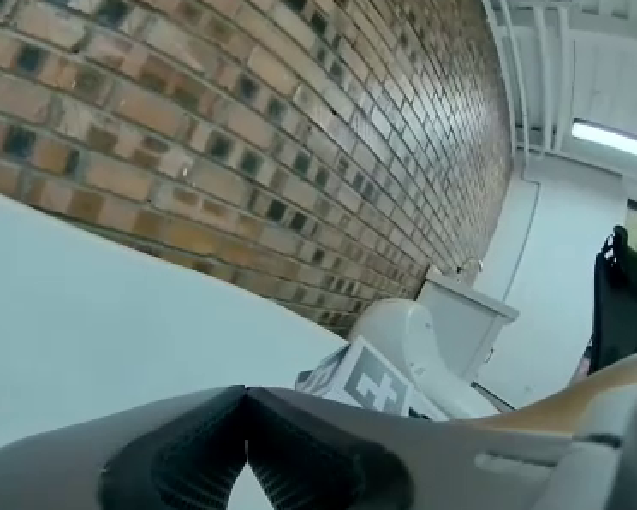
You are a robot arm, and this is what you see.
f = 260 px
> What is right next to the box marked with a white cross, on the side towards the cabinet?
a rounded white object
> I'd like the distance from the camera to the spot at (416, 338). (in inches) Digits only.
35.8
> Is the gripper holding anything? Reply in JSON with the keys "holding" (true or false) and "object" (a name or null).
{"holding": false, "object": null}
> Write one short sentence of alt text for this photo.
A tilted view past a gripper's dark fingertips shows a white surface, a patterned brick wall and a box with a white cross.
